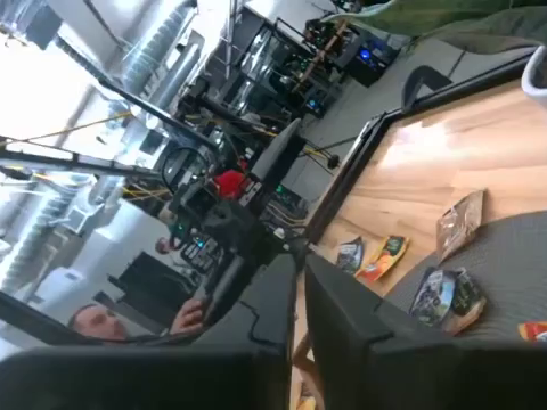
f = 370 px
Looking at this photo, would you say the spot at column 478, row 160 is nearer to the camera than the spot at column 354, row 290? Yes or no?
No.

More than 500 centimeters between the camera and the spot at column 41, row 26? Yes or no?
No.

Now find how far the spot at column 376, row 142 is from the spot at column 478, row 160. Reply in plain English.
Close to 35.9 centimeters.

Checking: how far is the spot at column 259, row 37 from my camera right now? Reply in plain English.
I'd estimate 519.3 centimeters.

